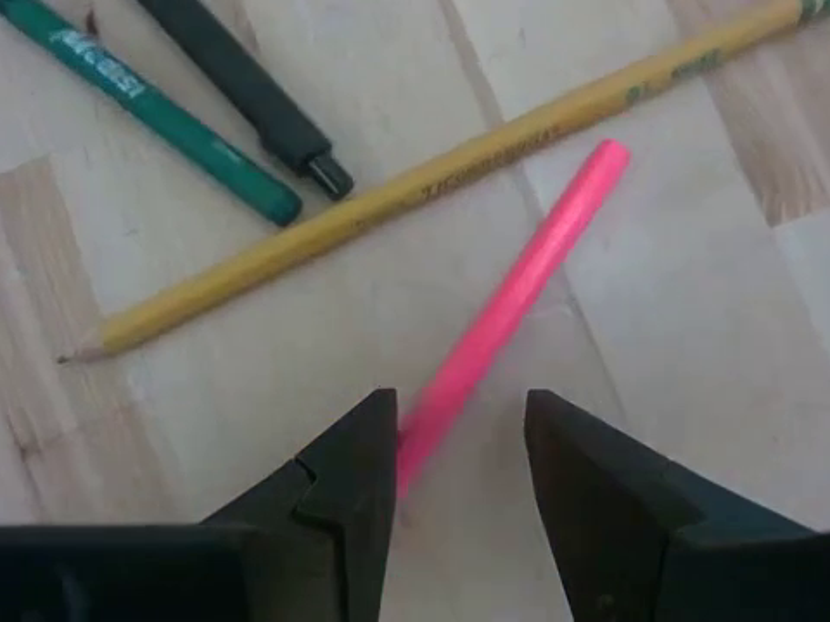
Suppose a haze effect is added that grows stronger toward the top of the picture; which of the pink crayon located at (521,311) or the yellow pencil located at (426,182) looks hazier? The yellow pencil
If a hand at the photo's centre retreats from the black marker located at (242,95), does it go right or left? Right
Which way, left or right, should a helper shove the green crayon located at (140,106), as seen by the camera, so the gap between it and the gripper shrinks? Right
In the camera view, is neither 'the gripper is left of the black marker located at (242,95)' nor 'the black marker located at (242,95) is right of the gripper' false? No
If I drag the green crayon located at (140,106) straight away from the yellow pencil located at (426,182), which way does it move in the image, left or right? Left
